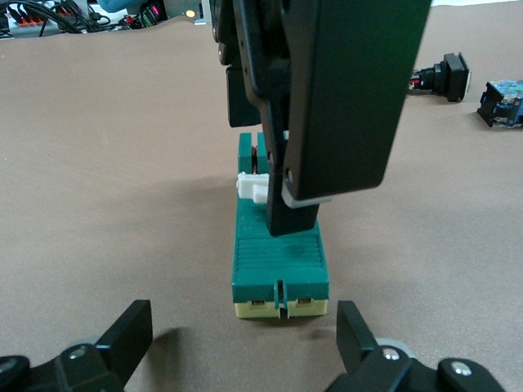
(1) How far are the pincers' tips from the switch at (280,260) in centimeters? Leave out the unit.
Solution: 4
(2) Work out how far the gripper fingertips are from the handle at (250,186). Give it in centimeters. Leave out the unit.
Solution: 7
